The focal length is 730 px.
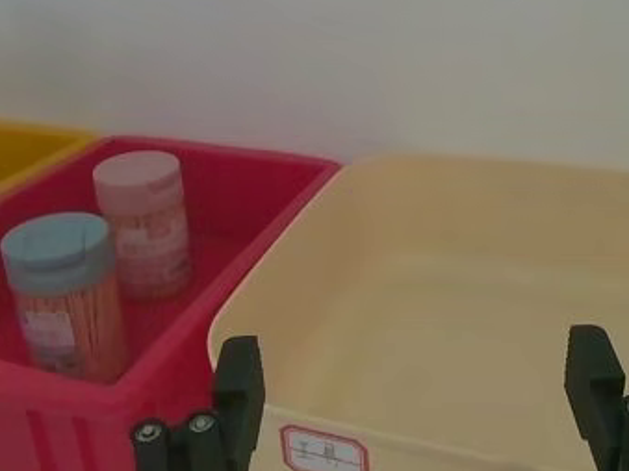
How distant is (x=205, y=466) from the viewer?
0.146 metres

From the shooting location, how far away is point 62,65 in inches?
20.89

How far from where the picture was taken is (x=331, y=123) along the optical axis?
47.9cm

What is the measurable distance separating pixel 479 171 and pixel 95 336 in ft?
0.784

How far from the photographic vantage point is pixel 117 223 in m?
0.429

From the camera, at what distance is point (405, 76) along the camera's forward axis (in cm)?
44.6

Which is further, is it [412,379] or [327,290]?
[327,290]

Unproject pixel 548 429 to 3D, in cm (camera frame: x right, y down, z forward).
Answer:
(11.4, 9.5, 35.2)

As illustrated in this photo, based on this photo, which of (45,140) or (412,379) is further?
(45,140)

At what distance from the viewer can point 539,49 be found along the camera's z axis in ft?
1.335

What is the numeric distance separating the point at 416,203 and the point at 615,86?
0.140 meters

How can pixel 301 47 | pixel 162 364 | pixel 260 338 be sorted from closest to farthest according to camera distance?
pixel 162 364
pixel 260 338
pixel 301 47

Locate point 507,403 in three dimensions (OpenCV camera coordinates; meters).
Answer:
(0.099, 0.086, 0.369)

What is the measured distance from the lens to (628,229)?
0.427m

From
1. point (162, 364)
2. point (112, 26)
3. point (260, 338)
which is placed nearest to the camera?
point (162, 364)

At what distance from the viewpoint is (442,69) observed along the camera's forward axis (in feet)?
1.427

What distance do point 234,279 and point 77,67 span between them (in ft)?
0.870

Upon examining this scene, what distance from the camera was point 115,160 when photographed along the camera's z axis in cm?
44.7

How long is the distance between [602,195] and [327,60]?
0.623 ft

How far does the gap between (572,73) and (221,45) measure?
225 millimetres

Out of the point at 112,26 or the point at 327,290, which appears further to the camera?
the point at 112,26

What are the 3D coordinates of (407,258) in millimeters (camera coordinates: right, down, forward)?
(61, 15, 476)

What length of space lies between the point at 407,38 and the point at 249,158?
0.426ft
